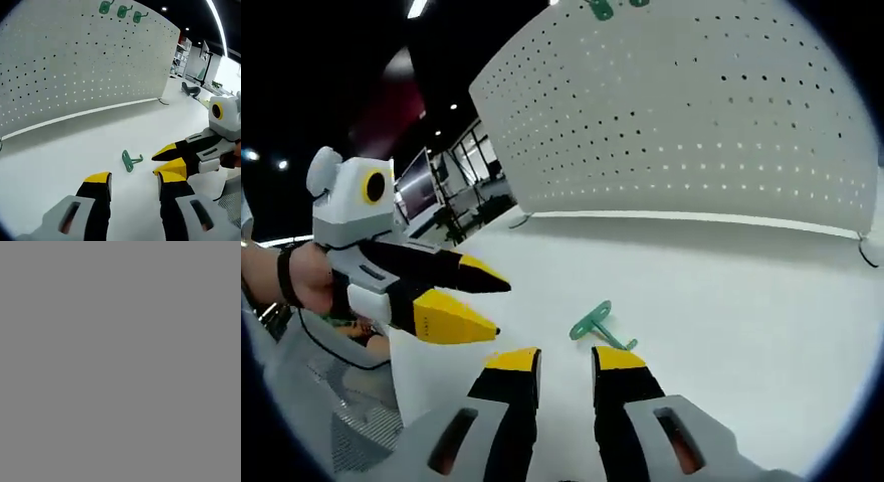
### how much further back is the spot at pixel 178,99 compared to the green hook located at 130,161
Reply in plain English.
From the camera, the spot at pixel 178,99 is more distant than the green hook located at 130,161 by 35.1 cm.

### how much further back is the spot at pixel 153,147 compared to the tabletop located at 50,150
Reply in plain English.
From the camera, the spot at pixel 153,147 is more distant than the tabletop located at 50,150 by 4.6 cm.

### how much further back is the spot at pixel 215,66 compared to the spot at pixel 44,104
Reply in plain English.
From the camera, the spot at pixel 215,66 is more distant than the spot at pixel 44,104 by 277.0 cm.

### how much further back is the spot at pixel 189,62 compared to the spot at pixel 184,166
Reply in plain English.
From the camera, the spot at pixel 189,62 is more distant than the spot at pixel 184,166 by 352.1 cm.

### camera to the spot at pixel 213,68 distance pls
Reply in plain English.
The spot at pixel 213,68 appears at a camera distance of 311.7 cm.

